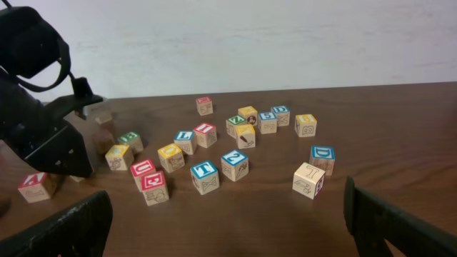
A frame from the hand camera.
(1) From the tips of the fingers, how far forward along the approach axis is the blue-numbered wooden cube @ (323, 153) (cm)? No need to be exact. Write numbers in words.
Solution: twenty-two centimetres
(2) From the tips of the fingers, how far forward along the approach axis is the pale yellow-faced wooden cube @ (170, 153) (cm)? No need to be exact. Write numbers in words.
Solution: twenty-four centimetres
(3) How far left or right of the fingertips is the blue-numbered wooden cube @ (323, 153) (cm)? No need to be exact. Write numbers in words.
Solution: right: fourteen centimetres
